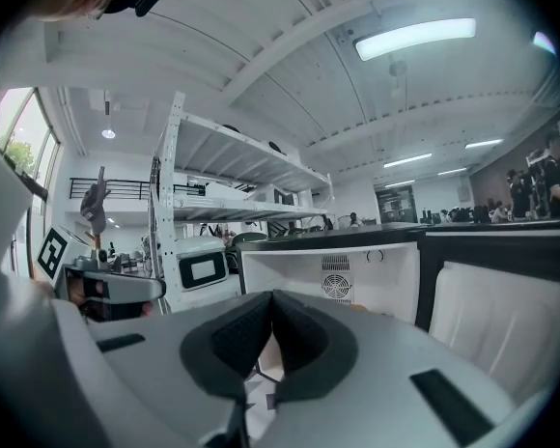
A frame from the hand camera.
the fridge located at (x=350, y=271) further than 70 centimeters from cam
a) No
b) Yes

a) No

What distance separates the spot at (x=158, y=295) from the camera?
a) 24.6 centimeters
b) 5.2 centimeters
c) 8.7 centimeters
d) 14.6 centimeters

d) 14.6 centimeters

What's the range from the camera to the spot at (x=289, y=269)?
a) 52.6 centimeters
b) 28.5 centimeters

a) 52.6 centimeters

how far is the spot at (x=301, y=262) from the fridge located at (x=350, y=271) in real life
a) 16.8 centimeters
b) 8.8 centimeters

a) 16.8 centimeters

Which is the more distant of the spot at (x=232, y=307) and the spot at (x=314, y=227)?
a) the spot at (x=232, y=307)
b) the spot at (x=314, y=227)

b) the spot at (x=314, y=227)

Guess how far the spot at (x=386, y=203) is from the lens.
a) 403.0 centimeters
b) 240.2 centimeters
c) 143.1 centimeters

a) 403.0 centimeters

